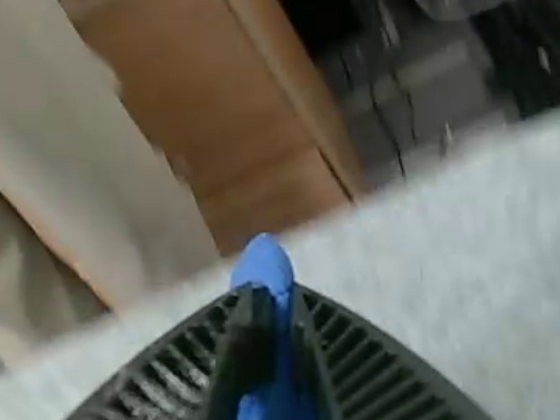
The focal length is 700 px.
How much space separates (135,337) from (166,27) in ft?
1.86

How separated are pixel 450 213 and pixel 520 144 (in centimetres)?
5.0

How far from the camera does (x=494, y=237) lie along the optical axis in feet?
1.06

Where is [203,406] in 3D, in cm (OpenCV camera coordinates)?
(-1.1, 2.8, 10.1)

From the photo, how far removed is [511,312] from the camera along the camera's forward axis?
29.5cm

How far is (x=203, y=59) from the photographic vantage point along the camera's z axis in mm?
918

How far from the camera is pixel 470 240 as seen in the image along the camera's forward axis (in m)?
0.33

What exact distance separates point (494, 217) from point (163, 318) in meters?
0.19

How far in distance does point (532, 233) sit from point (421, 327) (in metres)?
0.07

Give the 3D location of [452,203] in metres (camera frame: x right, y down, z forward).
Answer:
(0.086, -0.003, 0.348)

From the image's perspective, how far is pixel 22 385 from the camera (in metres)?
0.44

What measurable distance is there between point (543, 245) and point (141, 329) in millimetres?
227

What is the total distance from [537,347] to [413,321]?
59 millimetres

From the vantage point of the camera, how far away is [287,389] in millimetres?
130

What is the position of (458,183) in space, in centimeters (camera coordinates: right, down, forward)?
(9.1, -1.3, 35.3)

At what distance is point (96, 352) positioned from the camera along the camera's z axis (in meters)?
0.42

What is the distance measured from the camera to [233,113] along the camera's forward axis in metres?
0.97

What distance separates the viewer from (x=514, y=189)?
33.2 centimetres
